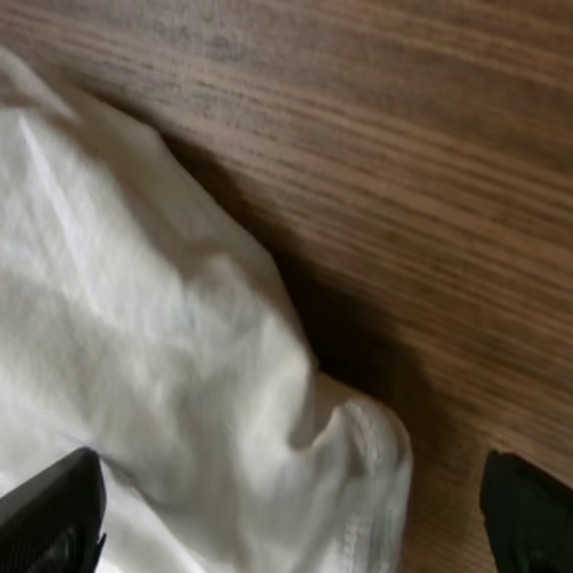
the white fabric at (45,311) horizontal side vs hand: Left
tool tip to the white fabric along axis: 12 millimetres
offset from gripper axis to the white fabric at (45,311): Left 47 millimetres, up 28 millimetres
